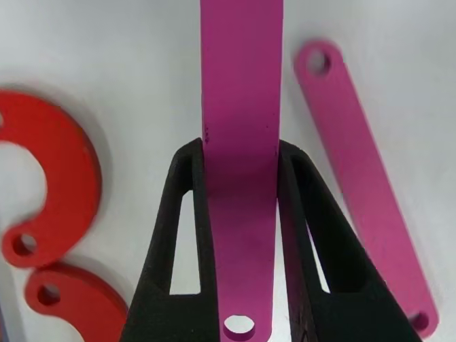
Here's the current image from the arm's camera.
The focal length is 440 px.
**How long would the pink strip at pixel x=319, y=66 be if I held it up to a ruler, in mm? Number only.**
128

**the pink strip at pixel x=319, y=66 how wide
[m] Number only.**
0.02

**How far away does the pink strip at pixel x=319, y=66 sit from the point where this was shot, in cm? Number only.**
17

